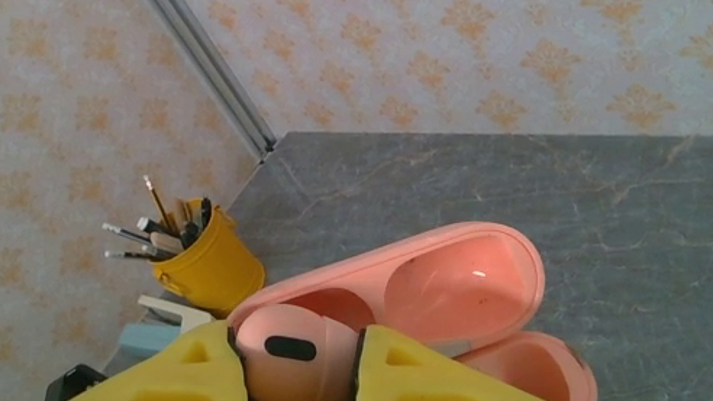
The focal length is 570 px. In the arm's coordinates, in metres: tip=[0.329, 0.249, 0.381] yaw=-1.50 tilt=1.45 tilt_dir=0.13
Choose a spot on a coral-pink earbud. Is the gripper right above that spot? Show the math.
Coral-pink earbud: pixel (296, 366)
Where the gripper would land: (310, 360)
Error right in the picture ~ 0.002 m
Error up in the picture ~ -0.008 m
Picture right, in the arm's axes = (cos(yaw), sin(yaw)) = (cos(-1.50), sin(-1.50)) = (0.071, -0.997)
Picture up, in the arm's axes = (-sin(yaw), cos(yaw)) = (0.997, 0.071)
Move = error right * picture right + error up * picture up = 0.002 * (0.071, -0.997) + (-0.008) * (0.997, 0.071) = (-0.008, -0.003) m
Target = tip + move = (0.329, 0.249) + (-0.008, -0.003) = (0.321, 0.246) m
Length of the move = sqrt((-0.008)**2 + (-0.003)**2) = 0.009 m
Lined up (within 0.02 m)? 0.009 < 0.02, so yes
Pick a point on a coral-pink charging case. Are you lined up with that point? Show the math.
Coral-pink charging case: pixel (464, 291)
Where the gripper would land: (310, 360)
Error right in the picture ~ 0.026 m
Error up in the picture ~ 0.015 m
Picture right, in the arm's axes = (cos(yaw), sin(yaw)) = (cos(-1.50), sin(-1.50)) = (0.071, -0.997)
Picture up, in the arm's axes = (-sin(yaw), cos(yaw)) = (0.997, 0.071)
Move = error right * picture right + error up * picture up = 0.026 * (0.071, -0.997) + 0.015 * (0.997, 0.071) = (0.017, -0.025) m
Target = tip + move = (0.329, 0.249) + (0.017, -0.025) = (0.346, 0.224) m
Length of the move = sqrt(0.017**2 + (-0.025)**2) = 0.030 m
Lined up (within 0.02 m)? 0.030 >= 0.02, so no
